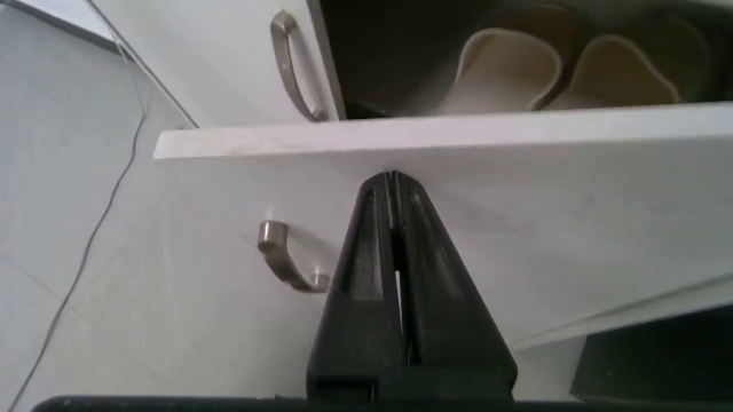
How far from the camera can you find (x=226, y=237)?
98.9 centimetres

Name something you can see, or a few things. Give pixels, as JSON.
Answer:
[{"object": "handle", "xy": [286, 258]}]

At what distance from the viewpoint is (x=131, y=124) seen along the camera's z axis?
1.191 m

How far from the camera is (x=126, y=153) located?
1153 millimetres

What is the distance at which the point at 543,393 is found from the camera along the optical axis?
0.846 m

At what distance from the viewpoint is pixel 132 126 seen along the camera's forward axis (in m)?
1.188

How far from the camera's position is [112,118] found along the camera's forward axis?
121.7 centimetres
